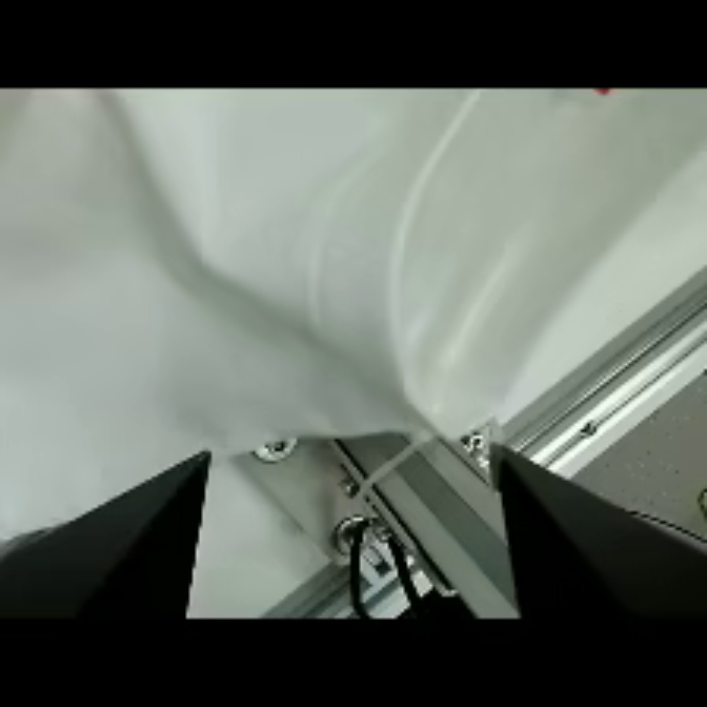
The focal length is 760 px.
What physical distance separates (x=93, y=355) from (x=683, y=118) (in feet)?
0.918

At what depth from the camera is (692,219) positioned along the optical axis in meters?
0.371

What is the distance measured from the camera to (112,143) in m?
0.264

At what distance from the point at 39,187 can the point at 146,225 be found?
3.9 cm

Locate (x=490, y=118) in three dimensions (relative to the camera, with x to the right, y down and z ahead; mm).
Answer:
(66, -101, 310)

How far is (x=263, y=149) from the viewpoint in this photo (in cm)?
28.1

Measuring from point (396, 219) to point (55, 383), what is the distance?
6.00 inches

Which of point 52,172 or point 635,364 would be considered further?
point 635,364

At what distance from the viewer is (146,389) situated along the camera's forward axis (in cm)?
30.9

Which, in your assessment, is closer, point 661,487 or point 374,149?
point 374,149

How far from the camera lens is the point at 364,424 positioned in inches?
12.45

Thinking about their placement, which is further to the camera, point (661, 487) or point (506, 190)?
point (661, 487)

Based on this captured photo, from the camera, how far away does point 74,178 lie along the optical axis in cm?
26.6

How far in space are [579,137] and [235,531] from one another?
23.5 cm

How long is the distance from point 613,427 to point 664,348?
4.9cm

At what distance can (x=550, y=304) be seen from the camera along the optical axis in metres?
0.362

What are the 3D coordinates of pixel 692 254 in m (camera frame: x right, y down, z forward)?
(0.183, -0.056, 0.382)

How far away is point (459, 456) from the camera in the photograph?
291 mm

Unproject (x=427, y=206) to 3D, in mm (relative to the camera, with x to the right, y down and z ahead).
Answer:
(41, -67, 320)

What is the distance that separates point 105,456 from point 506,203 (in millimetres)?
201

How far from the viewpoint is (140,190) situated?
0.274 metres
